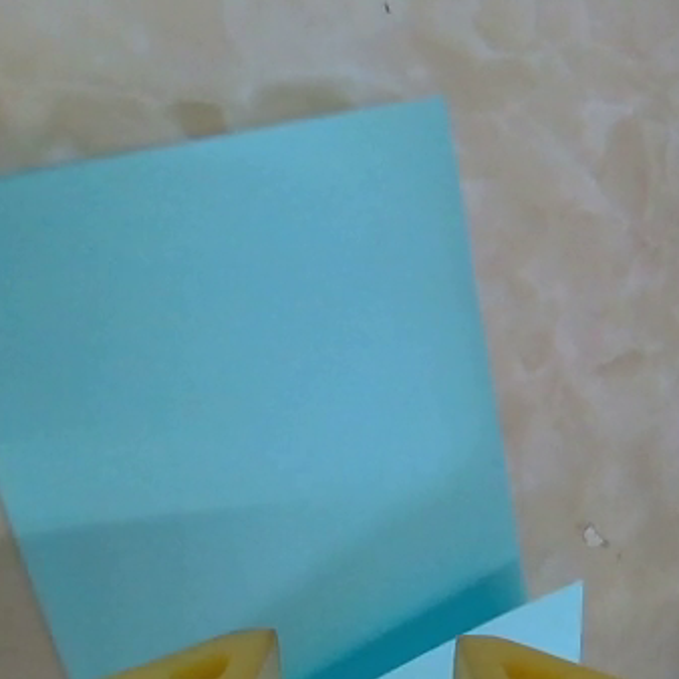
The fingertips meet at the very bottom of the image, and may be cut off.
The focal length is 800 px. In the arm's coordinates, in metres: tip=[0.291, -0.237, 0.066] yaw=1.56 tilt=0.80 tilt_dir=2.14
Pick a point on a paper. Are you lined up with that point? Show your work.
Paper: pixel (216, 351)
Going straight down, the gripper lands at: (164, 573)
Gap right in the image ≈ 0.010 m
Gap up in the image ≈ 0.037 m
Image right, in the arm's axes = (cos(yaw), sin(yaw)) = (cos(1.56), sin(1.56)) = (0.011, 1.000)
Image up, in the arm's axes = (-sin(yaw), cos(yaw)) = (-1.000, 0.011)
Move = gap right * image right + gap up * image up = 0.010 * (0.011, 1.000) + 0.037 * (-1.000, 0.011) = (-0.037, 0.010) m
Goal = tip + move = (0.291, -0.237) + (-0.037, 0.010) = (0.254, -0.227) m
Distance to move = sqrt((-0.037)^2 + 0.010^2) = 0.038 m
Lined up (within 0.02 m)? 0.038 >= 0.02, so no
